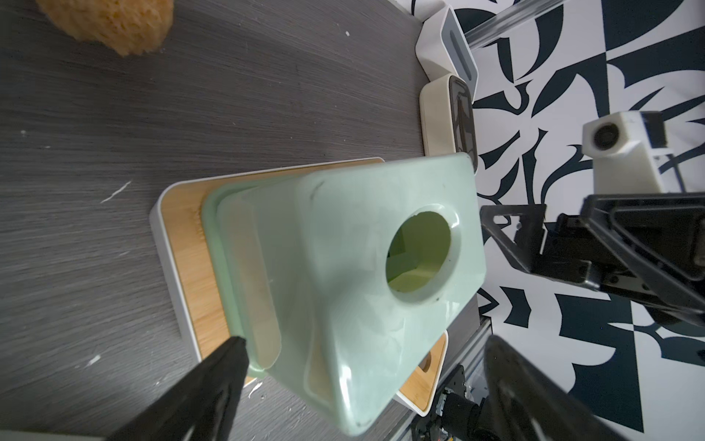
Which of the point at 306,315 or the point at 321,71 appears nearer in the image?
the point at 306,315

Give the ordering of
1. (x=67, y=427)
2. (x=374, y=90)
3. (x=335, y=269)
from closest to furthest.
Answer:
(x=335, y=269) < (x=67, y=427) < (x=374, y=90)

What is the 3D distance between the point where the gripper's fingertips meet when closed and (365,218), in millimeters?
50

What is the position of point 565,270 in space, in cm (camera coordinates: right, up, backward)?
(18.5, -4.9, -22.2)

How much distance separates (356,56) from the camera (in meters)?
0.403

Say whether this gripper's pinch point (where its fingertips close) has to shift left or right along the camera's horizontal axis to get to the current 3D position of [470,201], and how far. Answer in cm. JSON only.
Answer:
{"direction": "right", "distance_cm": 8.5}

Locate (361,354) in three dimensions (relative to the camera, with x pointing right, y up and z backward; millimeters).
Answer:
(1, -54, -101)

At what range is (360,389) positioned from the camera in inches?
3.92

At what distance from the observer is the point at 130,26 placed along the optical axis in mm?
149

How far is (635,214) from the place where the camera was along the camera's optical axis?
6.45 inches

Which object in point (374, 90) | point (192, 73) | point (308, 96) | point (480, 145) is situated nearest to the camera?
point (192, 73)

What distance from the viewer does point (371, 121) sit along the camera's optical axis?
1.374 feet

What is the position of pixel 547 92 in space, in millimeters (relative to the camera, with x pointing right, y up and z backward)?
(451, 269, -593)

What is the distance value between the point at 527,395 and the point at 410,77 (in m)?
0.549

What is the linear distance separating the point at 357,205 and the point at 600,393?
829 millimetres

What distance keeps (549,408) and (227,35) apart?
1.158ft

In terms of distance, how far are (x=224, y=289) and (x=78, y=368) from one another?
0.132 metres

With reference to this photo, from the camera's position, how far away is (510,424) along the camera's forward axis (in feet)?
0.264

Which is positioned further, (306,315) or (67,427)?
(67,427)

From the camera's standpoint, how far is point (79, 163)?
0.594 feet

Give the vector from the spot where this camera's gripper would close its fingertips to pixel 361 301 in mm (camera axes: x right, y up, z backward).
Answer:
(1, 16, -8)

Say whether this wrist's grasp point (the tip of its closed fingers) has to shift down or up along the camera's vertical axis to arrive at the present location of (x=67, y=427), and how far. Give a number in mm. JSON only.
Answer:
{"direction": "down", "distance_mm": 87}

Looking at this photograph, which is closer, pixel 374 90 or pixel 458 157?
pixel 458 157

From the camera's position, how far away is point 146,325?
0.658ft

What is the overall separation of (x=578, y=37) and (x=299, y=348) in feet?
2.604

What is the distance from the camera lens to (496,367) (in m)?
0.086

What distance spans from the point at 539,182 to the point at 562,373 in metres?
0.452
